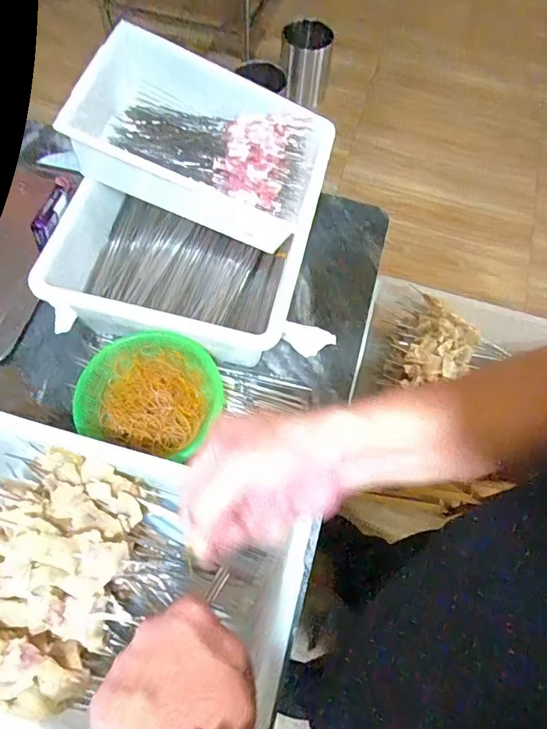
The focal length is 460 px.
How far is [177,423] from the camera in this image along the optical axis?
64.0 centimetres

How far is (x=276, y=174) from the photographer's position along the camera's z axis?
0.649m

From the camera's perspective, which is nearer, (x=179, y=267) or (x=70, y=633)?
(x=70, y=633)

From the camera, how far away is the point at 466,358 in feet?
2.803

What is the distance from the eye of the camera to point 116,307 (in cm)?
57.6

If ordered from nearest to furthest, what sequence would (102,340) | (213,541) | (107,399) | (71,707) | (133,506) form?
(213,541), (71,707), (133,506), (107,399), (102,340)

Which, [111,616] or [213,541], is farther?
[111,616]

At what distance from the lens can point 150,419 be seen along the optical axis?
0.634m

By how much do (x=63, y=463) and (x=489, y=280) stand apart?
5.671ft

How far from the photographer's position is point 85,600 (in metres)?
0.477

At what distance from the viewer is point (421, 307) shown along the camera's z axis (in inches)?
33.52

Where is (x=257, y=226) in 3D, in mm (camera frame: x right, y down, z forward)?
(-23, -203, 682)

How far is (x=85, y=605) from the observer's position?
0.475 m

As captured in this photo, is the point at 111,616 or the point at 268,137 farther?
the point at 268,137

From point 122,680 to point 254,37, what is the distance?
1.062 metres

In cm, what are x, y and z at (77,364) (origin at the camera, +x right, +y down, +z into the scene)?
(-29.0, 0.0, 69.0)

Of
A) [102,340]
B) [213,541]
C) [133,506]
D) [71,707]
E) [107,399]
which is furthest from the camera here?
[102,340]

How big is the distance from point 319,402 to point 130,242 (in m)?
0.377

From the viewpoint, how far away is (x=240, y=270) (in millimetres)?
749

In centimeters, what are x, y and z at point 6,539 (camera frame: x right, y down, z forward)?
(-27.0, 17.7, 47.0)

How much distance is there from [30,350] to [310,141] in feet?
1.715

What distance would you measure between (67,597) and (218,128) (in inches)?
24.21

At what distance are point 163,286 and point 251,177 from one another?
224mm
